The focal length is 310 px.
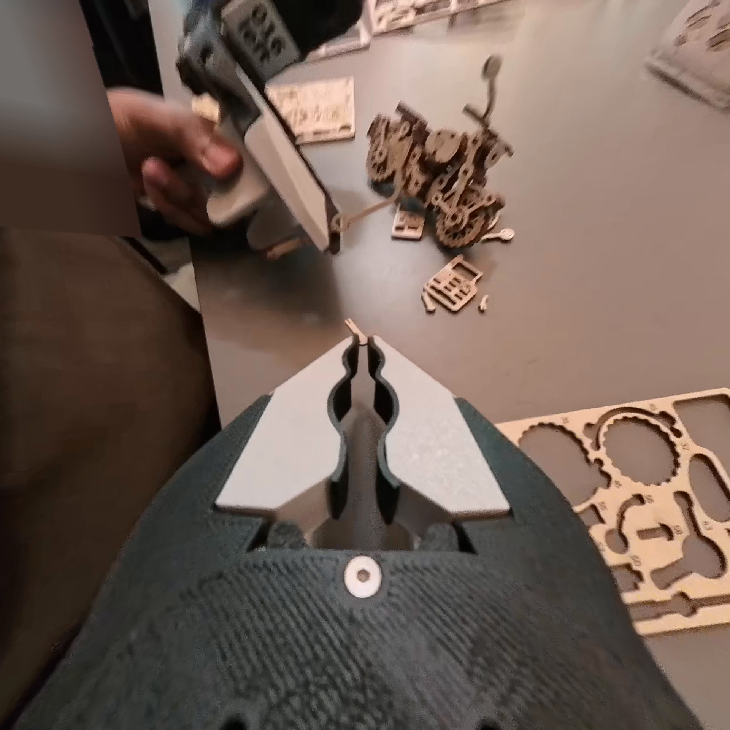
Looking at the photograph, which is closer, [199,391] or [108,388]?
[108,388]

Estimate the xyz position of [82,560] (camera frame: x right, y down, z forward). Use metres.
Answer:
(-0.125, 0.087, 0.135)

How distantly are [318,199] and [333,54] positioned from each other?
314 mm

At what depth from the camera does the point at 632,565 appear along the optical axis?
0.131 metres

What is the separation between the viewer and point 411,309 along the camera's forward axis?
0.197 m

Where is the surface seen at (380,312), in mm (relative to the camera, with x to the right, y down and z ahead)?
(10, -34, 198)

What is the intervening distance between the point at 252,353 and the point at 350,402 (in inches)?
4.25

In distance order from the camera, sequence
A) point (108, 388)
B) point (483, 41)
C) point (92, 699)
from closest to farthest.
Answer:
1. point (92, 699)
2. point (108, 388)
3. point (483, 41)

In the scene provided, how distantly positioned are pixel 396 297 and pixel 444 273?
1.42 inches

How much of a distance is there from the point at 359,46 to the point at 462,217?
0.982 feet

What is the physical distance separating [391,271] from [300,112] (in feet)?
0.682

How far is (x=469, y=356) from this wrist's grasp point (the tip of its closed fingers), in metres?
0.068

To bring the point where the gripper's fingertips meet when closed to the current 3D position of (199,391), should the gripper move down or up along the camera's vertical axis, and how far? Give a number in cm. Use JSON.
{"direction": "down", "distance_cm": 3.1}

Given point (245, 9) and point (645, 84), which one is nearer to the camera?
point (245, 9)

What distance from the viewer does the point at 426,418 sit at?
0.283 feet

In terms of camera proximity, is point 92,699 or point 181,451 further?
point 181,451

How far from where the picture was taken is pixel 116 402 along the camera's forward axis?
164mm

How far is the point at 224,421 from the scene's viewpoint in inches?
7.01

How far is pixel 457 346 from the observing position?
0.183 m

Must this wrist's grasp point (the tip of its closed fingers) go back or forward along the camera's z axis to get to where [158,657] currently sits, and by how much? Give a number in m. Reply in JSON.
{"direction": "back", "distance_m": 0.111}

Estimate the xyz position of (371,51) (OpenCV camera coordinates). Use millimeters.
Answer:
(7, -337, 329)

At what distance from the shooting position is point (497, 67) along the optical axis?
150 millimetres

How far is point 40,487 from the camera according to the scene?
131mm

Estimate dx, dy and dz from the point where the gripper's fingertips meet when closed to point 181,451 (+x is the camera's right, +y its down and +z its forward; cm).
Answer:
(-10.6, 6.4, 2.3)

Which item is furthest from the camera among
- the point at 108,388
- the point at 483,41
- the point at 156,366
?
the point at 483,41

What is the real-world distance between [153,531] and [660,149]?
0.375 m

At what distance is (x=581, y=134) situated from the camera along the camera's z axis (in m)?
0.248
